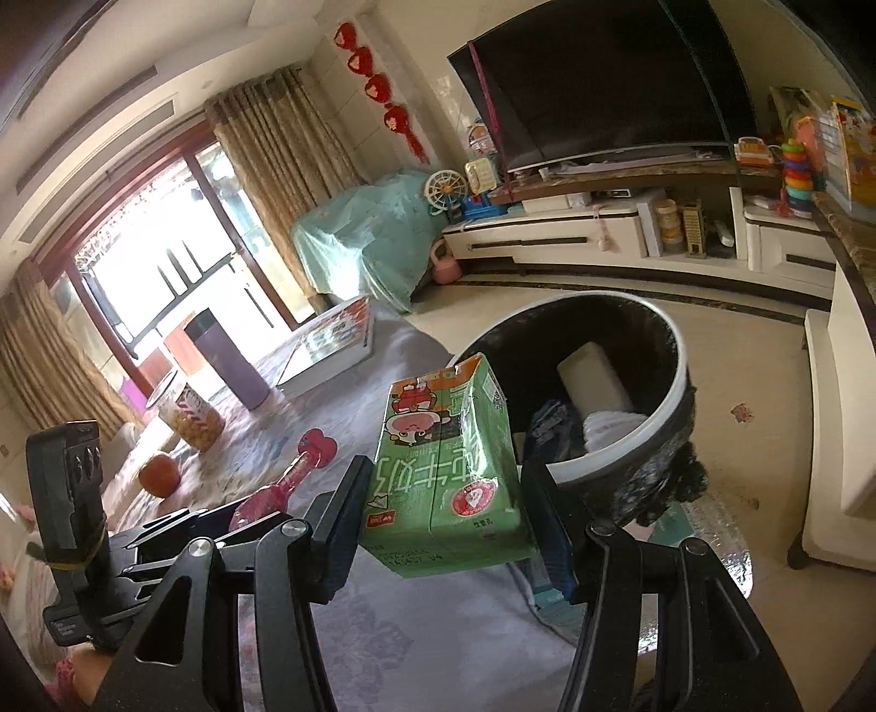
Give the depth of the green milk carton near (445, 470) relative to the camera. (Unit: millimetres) 103
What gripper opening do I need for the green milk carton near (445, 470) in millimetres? 49
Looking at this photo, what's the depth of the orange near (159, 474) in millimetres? 415
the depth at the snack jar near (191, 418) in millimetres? 453
